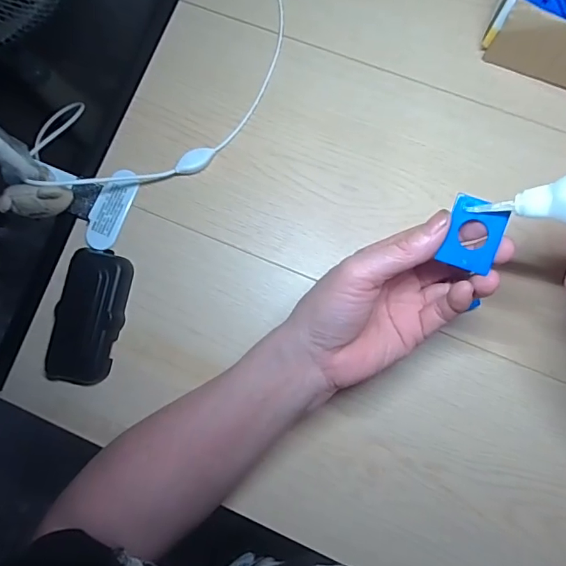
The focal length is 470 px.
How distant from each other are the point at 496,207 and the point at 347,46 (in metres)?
0.240

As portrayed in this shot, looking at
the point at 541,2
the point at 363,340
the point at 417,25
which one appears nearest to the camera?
the point at 363,340

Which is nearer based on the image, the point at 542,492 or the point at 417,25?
the point at 542,492

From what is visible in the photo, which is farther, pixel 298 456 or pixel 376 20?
pixel 376 20

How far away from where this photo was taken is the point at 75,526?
313 mm

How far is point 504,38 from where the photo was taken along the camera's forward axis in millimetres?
359

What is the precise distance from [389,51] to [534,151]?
15.3 cm

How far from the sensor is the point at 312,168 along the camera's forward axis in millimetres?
403

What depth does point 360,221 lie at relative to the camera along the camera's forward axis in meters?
0.392

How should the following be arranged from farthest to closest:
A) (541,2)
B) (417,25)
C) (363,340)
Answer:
(417,25)
(541,2)
(363,340)

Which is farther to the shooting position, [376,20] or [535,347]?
[376,20]

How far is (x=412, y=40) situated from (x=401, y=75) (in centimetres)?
3.4

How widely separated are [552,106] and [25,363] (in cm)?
50.2

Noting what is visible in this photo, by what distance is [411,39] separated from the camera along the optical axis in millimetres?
417

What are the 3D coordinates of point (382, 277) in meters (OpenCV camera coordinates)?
(0.060, -0.003, 0.281)

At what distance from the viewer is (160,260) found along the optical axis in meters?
0.405

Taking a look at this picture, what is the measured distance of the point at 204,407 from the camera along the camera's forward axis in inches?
12.76

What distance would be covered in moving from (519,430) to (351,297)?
0.193m

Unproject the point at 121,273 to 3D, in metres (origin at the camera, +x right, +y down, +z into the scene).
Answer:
(-0.134, -0.008, 0.387)

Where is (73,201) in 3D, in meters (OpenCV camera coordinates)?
(-0.178, -0.069, 0.397)

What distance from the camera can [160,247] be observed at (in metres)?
0.406

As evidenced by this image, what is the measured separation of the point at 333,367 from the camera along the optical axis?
0.983 ft

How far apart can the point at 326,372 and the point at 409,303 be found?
75 millimetres
